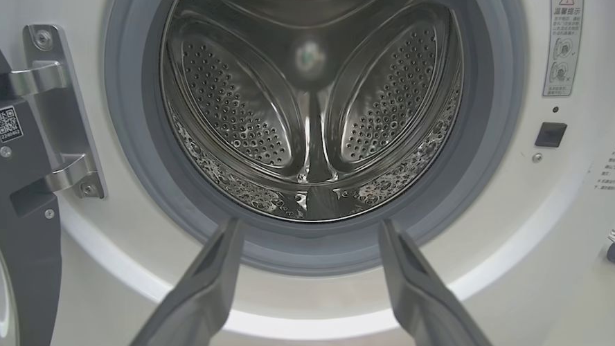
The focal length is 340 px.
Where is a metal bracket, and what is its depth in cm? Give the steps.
Location: (44, 83)
Endpoints: (27, 25), (69, 187)
Span in the image = sqrt((69 - 27)^2 + (187 - 25)^2) = 167 px
True span ≈ 12.2 cm
Depth = focal length * true span / span in the image = 340 * 12.2 / 167 = 24.8 cm
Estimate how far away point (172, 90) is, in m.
0.298
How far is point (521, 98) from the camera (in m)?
0.254
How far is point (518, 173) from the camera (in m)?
0.289
